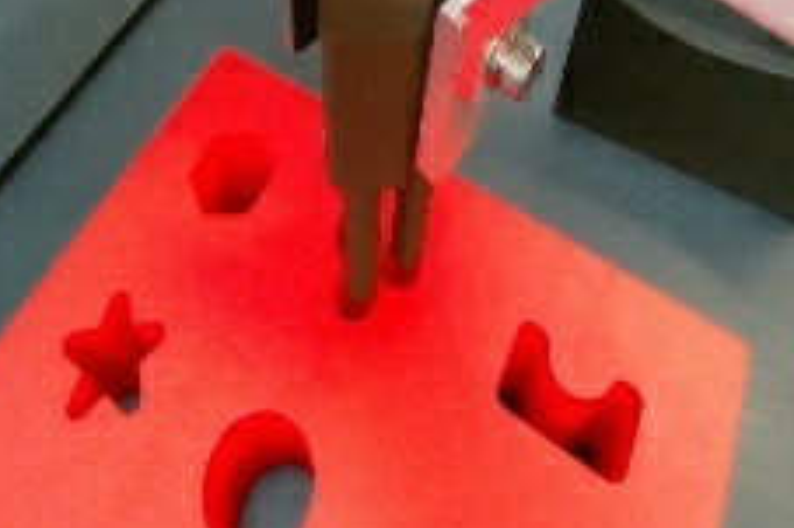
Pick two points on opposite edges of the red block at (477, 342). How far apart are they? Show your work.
Actual size: about 25.7 cm
Endpoints: (1, 342), (739, 342)
Size in the image = 739 - 1 = 738 px
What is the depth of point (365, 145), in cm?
12.6
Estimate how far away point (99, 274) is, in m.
0.21
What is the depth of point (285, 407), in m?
0.18
